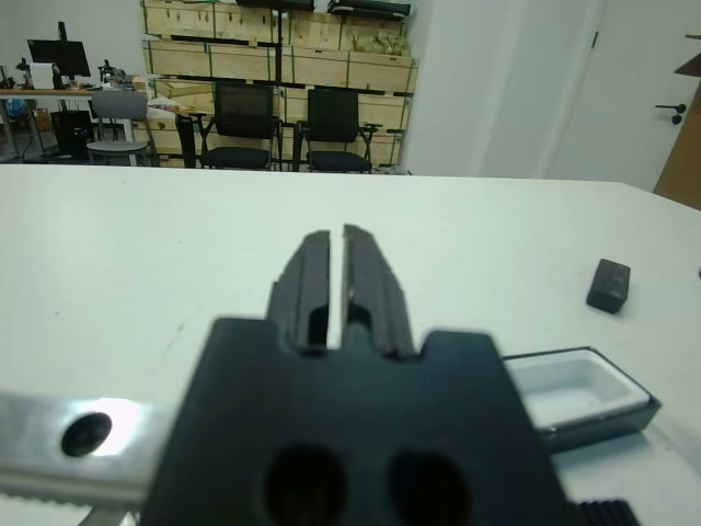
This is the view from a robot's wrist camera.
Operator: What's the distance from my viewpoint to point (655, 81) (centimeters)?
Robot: I'd estimate 185 cm.
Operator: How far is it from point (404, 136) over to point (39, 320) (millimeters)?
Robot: Approximately 2694 mm.
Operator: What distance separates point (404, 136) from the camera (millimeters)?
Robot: Its depth is about 2573 mm.
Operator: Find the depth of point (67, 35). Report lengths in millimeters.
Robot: The camera is 2961 mm from point (67, 35).
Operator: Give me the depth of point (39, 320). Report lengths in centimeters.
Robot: It's roughly 22 cm from the lens.
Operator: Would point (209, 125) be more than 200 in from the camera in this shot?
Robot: no
